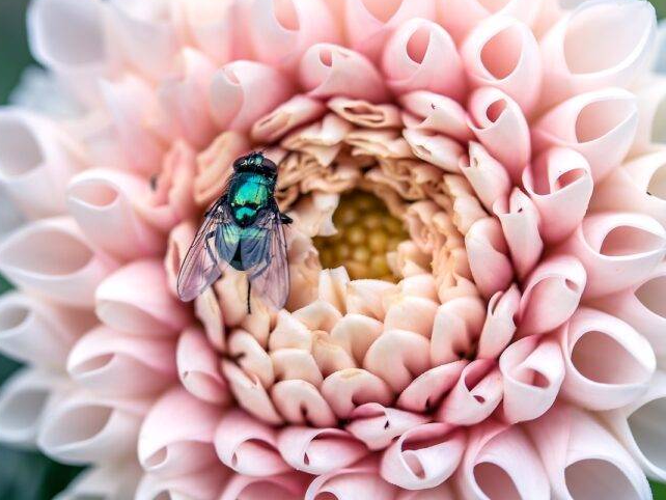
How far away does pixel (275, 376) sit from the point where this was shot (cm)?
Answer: About 10.5 centimeters from the camera.
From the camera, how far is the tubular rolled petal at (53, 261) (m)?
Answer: Roughly 0.114 meters.
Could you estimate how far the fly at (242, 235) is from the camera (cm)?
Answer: 11.0 centimeters from the camera.
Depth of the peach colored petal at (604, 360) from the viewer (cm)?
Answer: Looks like 10.2 centimeters.
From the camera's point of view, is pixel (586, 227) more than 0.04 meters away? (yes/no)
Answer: yes
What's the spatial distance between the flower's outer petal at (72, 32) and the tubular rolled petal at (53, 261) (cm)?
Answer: Estimated: 1.7 centimeters.
